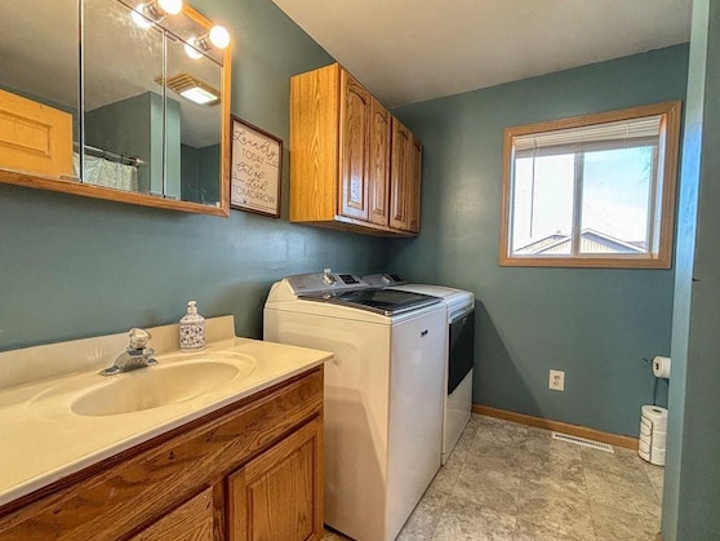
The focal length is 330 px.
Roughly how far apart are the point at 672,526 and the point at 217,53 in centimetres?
250

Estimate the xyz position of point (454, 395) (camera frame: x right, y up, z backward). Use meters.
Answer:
(0.58, -0.77, -1.98)

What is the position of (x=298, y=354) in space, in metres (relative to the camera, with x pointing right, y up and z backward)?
(-0.21, -0.30, -1.14)

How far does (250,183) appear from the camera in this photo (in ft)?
5.02

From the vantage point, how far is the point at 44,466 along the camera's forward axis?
0.51 metres

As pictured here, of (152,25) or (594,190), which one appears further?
(594,190)

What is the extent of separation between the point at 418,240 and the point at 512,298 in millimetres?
848

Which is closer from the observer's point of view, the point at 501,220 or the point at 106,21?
the point at 106,21

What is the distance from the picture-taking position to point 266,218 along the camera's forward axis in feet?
5.40

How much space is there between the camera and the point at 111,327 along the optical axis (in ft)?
3.46

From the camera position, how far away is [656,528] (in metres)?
1.40

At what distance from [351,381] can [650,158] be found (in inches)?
90.5

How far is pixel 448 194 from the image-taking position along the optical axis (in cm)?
259

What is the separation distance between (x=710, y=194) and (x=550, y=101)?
1478 mm

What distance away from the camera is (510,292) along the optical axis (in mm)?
2386

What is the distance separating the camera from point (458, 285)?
2.57m

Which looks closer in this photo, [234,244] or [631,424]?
[234,244]

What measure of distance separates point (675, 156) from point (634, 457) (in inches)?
71.2

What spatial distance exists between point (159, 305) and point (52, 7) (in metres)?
0.90

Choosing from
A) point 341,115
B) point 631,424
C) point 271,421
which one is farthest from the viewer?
point 631,424

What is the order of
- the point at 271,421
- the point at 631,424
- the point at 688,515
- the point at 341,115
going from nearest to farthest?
1. the point at 271,421
2. the point at 688,515
3. the point at 341,115
4. the point at 631,424

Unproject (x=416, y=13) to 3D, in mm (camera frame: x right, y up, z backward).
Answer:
(291, 1324, -1712)

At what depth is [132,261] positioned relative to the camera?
111cm
